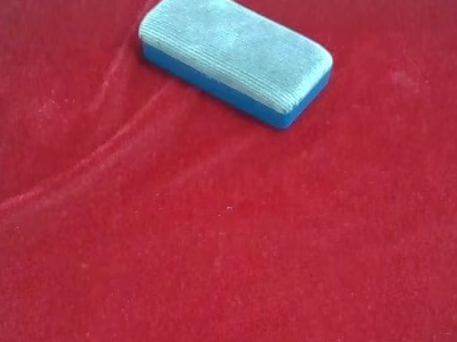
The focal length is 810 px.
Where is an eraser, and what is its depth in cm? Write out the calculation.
Position in the image: (262, 68)
Edges: (151, 12), (316, 94)
Span in pixels = √((316 - 151)² + (94 - 12)²) = 184 px
Physical span ≈ 11.4 cm
Distance from the camera = focal length × physical span / span in pixels = 810 × 11.4 / 184 = 50.2 cm
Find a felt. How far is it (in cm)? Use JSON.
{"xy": [170, 324], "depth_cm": 39.9}
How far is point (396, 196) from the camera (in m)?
0.448
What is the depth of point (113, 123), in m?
0.473
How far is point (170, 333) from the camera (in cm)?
39.6
